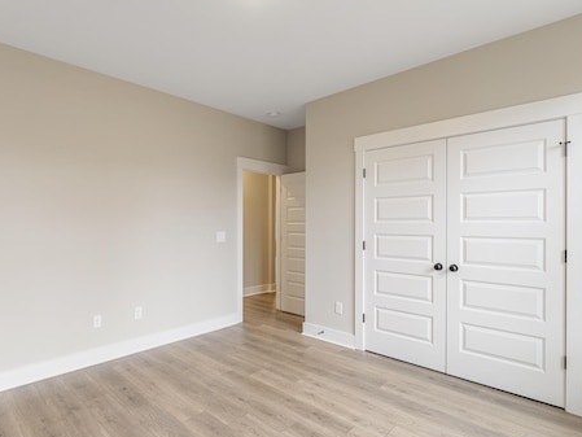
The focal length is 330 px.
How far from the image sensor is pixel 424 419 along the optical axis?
2.32 m

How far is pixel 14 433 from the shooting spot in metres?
1.94

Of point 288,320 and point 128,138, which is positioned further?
point 288,320

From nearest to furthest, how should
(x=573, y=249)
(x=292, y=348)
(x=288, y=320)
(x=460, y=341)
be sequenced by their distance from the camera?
1. (x=573, y=249)
2. (x=460, y=341)
3. (x=292, y=348)
4. (x=288, y=320)

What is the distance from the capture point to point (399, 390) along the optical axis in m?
2.71

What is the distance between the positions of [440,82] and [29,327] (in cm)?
411

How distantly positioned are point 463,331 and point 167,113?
3.63 metres

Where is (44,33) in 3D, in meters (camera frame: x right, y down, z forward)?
(-1.87, -1.40, 2.40)

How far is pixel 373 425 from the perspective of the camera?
2.21 metres

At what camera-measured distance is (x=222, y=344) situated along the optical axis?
3603 mm

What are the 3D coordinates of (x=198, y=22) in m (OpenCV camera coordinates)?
(-0.67, -1.40, 2.37)

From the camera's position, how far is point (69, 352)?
284 cm

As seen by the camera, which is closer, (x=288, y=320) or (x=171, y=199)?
(x=171, y=199)

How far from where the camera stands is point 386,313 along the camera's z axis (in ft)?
11.2

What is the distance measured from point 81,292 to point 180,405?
1.45 m

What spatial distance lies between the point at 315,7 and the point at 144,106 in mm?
2097

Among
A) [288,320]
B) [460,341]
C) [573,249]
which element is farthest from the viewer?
[288,320]

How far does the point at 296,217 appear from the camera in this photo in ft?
16.3

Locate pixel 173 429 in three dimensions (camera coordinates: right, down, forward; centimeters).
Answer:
(-77, 137, 206)

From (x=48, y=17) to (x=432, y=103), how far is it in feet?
10.2

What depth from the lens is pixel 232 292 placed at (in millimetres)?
4361

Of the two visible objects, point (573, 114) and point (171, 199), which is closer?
point (573, 114)

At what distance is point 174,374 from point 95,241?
144 centimetres
